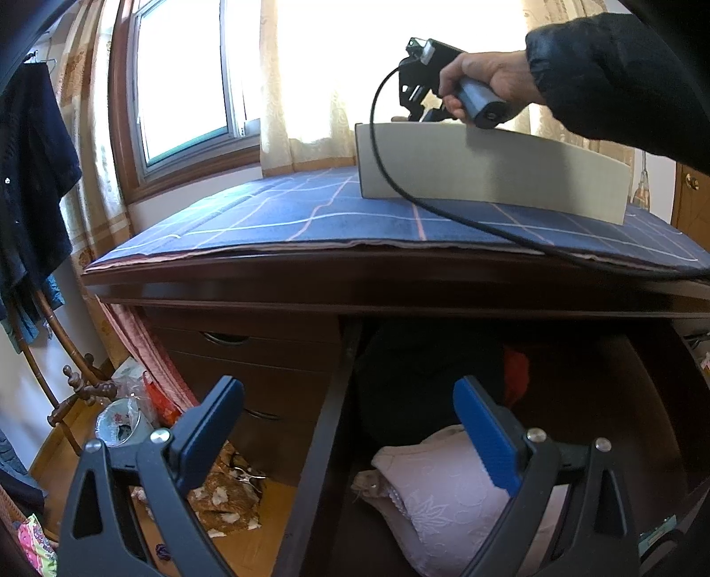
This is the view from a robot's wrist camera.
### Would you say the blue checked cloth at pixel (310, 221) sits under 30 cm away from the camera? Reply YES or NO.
YES

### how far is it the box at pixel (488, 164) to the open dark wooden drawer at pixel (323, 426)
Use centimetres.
28 cm

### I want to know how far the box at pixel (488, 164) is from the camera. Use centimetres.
23 cm

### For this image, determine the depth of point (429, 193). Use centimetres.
27 cm

